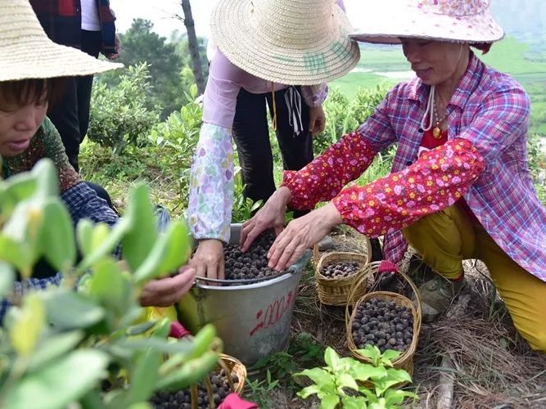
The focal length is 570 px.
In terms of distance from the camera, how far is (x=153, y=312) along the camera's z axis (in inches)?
63.6

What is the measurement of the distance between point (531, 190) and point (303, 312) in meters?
0.95

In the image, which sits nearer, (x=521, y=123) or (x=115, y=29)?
(x=521, y=123)

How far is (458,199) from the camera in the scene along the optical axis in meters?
1.92

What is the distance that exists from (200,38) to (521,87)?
668 centimetres

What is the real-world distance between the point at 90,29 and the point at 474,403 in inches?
80.9

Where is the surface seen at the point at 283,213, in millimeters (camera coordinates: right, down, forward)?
(37, 33, 2017)

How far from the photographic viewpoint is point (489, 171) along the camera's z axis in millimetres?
1869

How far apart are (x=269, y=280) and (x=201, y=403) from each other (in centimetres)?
40

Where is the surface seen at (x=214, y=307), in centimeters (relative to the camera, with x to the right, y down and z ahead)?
(-17, 31, 171)

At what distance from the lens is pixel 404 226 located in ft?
5.87

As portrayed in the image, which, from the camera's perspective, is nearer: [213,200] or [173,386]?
[173,386]

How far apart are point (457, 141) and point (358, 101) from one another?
9.12 feet

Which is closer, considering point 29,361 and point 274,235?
point 29,361

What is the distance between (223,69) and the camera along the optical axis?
76.7 inches

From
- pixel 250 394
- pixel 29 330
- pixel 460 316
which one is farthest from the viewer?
pixel 460 316

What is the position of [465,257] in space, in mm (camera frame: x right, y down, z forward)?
(730, 201, 2183)

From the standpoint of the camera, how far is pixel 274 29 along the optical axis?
1.82 m

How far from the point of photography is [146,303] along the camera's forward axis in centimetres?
128

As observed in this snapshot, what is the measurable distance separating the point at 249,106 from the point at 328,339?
0.98m

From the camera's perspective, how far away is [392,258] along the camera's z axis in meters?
2.20

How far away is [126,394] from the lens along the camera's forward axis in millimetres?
561

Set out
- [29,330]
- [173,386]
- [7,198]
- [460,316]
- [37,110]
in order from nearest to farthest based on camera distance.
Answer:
1. [29,330]
2. [7,198]
3. [173,386]
4. [37,110]
5. [460,316]
